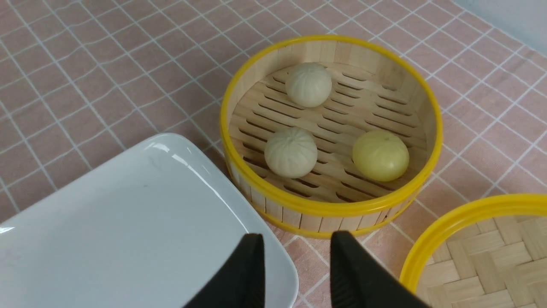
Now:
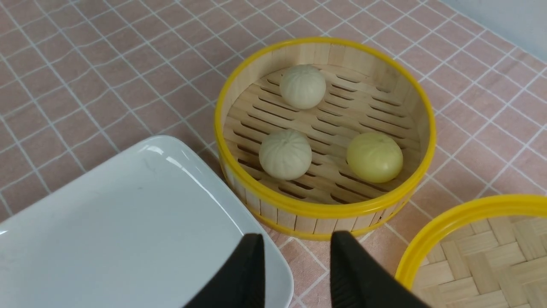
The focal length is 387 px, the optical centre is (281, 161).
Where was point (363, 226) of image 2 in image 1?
[368, 224]
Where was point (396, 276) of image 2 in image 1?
[401, 275]
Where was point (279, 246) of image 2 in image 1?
[284, 244]
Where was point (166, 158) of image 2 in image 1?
[172, 156]
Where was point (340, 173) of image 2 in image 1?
[345, 171]
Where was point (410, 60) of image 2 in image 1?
[417, 59]
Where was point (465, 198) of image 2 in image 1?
[471, 197]
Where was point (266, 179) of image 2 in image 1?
[271, 177]
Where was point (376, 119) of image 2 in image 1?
[382, 118]
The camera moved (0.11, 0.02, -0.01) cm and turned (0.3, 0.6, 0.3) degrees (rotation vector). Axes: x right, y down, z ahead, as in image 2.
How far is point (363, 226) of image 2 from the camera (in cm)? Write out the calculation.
In image 1: (368, 224)
Lens distortion: small
With the camera's turn undone = (368, 224) rotated by (-0.3, -0.6, -0.3) degrees = (364, 225)
Shift in x = 364 - 363 = 1 px, too small to triangulate
Depth: about 37.3 cm
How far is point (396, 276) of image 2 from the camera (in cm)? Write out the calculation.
In image 1: (401, 275)
Lens distortion: small
With the camera's turn undone = (401, 275) rotated by (-0.3, -0.6, -0.3) degrees = (397, 276)
Shift in x = 397 - 396 = 1 px, too small to triangulate
Depth: about 36.1 cm
